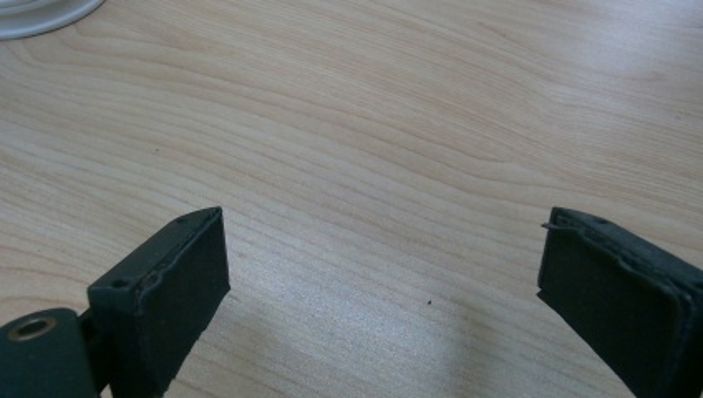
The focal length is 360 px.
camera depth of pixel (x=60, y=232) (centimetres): 12.9
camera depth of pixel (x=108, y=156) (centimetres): 14.6
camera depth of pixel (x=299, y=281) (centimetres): 12.3
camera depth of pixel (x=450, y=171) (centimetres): 14.9
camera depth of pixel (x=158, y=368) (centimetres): 6.2
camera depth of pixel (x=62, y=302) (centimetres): 11.6
